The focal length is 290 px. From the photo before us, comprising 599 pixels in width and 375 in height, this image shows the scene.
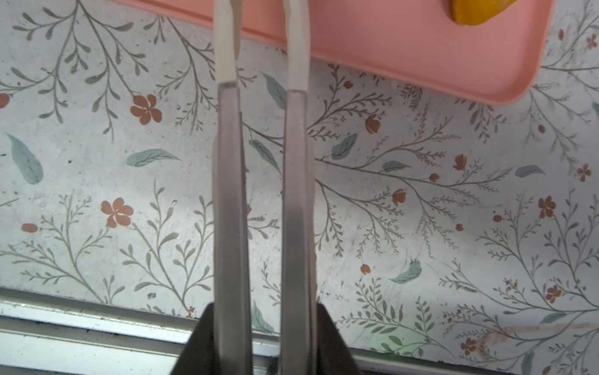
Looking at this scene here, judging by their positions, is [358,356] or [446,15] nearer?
[446,15]

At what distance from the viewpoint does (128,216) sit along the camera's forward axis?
6.85 inches

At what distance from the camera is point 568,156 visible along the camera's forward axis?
0.27 meters

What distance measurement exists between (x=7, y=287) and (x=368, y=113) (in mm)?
253

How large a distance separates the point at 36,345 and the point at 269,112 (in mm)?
201

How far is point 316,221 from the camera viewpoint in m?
0.21

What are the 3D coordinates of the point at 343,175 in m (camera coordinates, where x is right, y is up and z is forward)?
(0.030, 0.009, 0.213)

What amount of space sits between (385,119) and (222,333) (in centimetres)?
18.3

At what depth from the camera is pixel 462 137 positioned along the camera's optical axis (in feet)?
0.78

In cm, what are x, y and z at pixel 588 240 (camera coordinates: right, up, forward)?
(25.7, -4.1, 29.8)

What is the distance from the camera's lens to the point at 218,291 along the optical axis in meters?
0.07

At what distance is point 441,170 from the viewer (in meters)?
0.24

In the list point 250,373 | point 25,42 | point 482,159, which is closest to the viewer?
point 250,373

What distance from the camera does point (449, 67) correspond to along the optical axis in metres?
0.22

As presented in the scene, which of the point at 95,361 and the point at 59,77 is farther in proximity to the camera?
the point at 95,361

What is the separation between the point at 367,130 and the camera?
21.2 cm

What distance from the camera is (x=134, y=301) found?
0.19 m

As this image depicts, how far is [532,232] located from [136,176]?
0.32m

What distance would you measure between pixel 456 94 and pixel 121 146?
0.746 ft

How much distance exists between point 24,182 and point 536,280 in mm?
398

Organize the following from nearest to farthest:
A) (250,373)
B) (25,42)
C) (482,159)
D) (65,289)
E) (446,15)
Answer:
(250,373) → (25,42) → (65,289) → (446,15) → (482,159)

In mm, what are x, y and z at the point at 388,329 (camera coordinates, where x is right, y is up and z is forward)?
(69, -103, 251)
